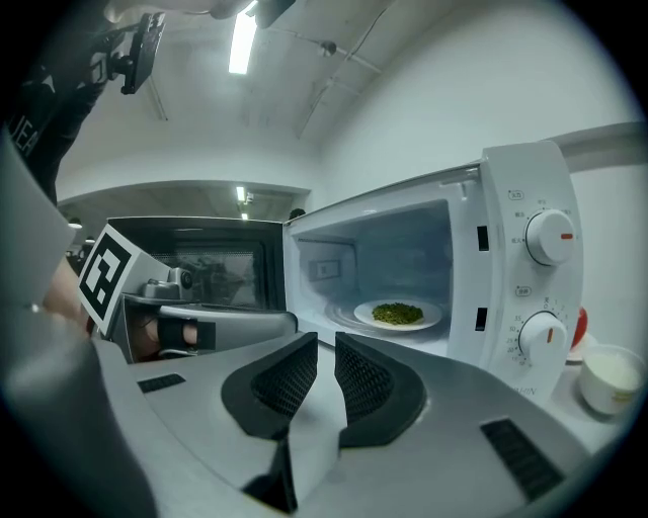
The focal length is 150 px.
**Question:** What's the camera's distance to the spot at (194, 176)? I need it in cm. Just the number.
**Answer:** 161.0

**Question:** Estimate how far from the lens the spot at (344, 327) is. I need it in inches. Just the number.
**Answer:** 9.8

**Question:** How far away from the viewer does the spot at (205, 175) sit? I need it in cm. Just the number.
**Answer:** 167.8

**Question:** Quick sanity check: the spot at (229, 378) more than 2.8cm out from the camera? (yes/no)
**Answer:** Yes.

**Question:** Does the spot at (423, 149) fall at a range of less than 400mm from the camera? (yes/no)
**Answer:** No.

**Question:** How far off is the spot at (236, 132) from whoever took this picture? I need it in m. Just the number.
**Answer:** 1.825

